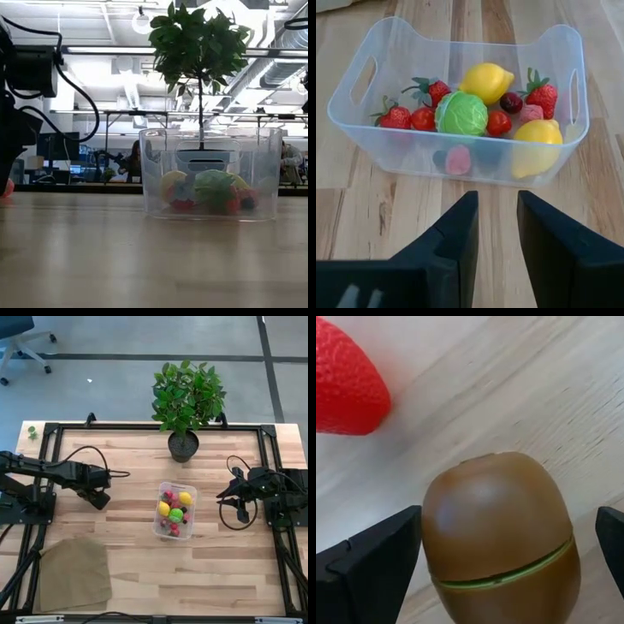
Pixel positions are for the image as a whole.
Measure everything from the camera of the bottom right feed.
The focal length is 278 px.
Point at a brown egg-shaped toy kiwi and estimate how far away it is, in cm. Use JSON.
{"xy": [499, 533], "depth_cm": 8.4}
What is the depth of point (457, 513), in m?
0.087
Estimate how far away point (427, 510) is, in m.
0.095
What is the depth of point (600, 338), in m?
0.103
